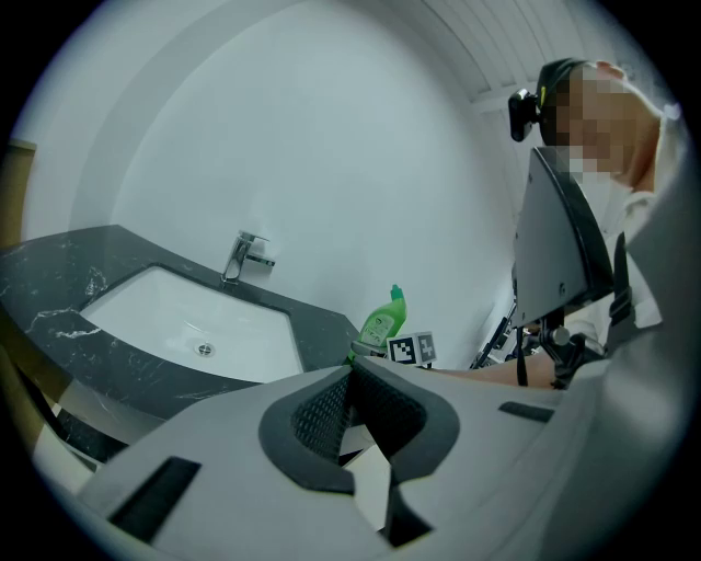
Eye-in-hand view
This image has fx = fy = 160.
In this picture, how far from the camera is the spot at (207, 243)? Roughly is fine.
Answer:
0.45 metres
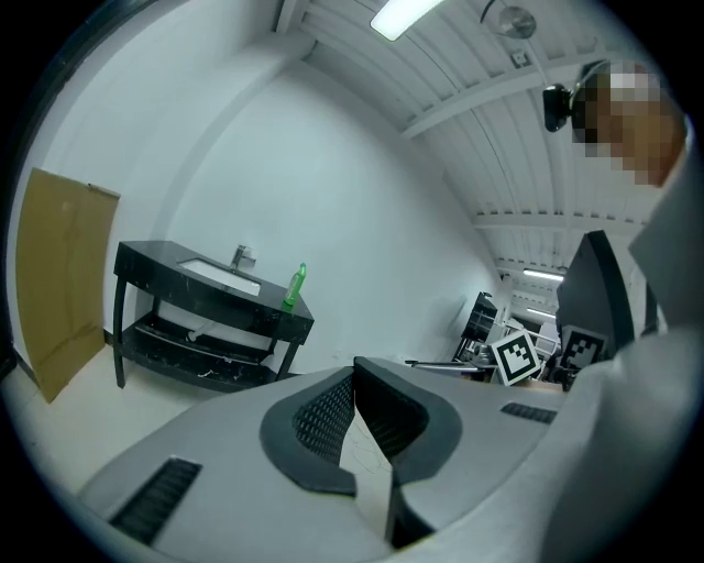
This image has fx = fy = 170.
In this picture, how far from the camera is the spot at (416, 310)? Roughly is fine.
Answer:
2.03 metres
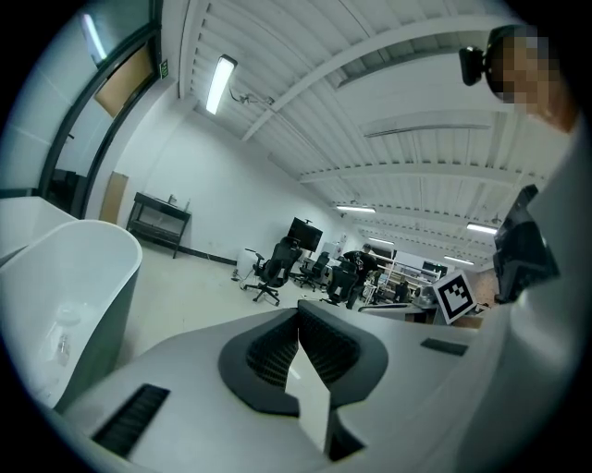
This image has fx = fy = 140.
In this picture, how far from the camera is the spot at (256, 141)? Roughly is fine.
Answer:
3.00 metres
